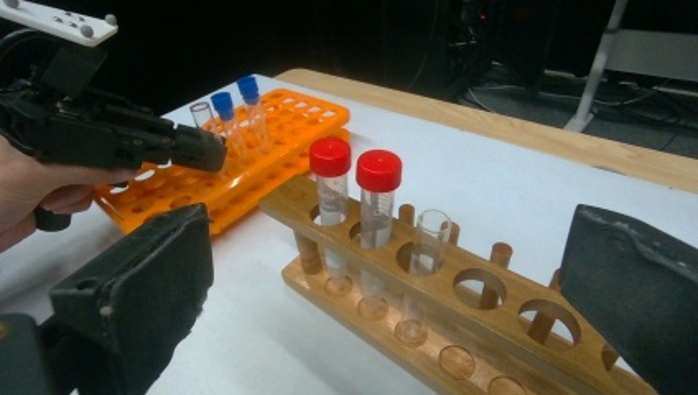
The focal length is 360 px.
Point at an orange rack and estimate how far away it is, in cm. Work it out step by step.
Pixel: (307, 119)
Endpoints: (122, 230), (339, 106)
Span in the image = √((339 − 122)² + (230 − 106)²) = 250 px
Physical span ≈ 24.0 cm
Distance from the camera = focal length × physical span ÷ span in the image = 360 × 24.0 ÷ 250 = 34.6 cm
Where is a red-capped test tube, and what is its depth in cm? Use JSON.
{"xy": [379, 163], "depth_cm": 16.0}
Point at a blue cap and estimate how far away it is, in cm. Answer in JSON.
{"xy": [221, 99], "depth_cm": 28.4}
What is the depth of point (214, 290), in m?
0.28
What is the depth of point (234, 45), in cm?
132.3
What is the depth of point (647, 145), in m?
1.38
